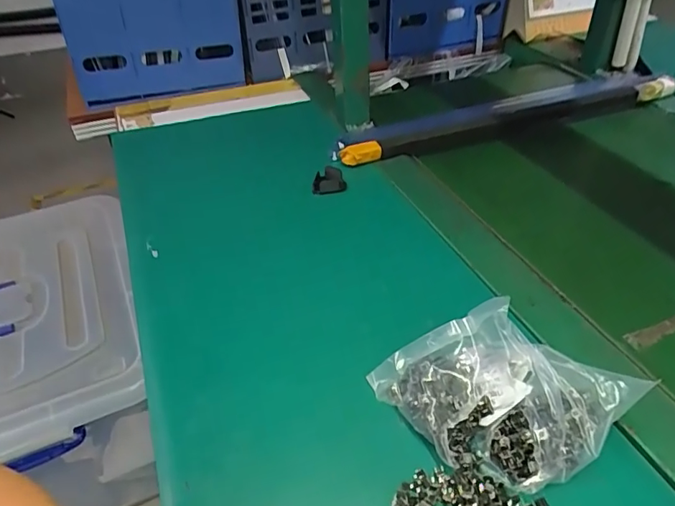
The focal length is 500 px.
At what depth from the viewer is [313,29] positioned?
2.911 ft

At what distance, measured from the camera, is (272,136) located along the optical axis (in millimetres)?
825

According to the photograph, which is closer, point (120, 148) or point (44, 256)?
point (120, 148)

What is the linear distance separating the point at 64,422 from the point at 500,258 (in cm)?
69.0

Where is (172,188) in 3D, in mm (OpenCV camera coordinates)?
(-318, -124, 958)

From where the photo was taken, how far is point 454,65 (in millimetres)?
993

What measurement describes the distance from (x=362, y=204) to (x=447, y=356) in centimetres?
29.1

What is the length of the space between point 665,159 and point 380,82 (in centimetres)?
47.3

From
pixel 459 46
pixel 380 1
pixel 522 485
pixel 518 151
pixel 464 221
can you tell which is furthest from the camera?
pixel 459 46

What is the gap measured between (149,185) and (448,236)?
2.069 ft

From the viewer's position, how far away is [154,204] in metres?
1.000

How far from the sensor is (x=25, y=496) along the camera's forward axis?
0.910 feet

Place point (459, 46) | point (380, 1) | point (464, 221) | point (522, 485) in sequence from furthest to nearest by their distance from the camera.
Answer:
1. point (459, 46)
2. point (380, 1)
3. point (464, 221)
4. point (522, 485)

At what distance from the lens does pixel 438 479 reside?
0.317 m

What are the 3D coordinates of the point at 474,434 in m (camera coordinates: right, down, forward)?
(0.091, 0.121, 0.332)

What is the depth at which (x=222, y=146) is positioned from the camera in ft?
2.675

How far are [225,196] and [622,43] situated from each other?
29.17 inches

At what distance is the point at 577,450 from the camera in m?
0.320

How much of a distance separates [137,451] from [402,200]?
2.437 ft

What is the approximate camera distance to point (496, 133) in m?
0.697

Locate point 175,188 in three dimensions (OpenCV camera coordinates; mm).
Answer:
(-314, -125, 963)

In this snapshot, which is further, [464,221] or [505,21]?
[505,21]

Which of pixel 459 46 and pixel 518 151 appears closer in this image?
pixel 518 151
